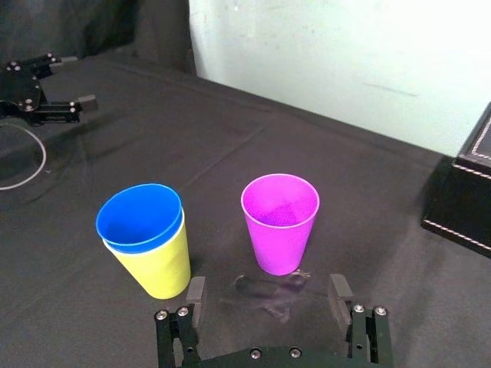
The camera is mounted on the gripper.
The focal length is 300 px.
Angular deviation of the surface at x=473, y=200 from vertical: 0 deg
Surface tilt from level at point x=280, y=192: 83 deg
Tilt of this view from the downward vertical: 48 deg
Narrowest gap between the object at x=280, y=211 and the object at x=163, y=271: 4.7 cm
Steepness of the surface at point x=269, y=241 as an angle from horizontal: 82 deg
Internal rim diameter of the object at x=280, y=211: 6.0 cm
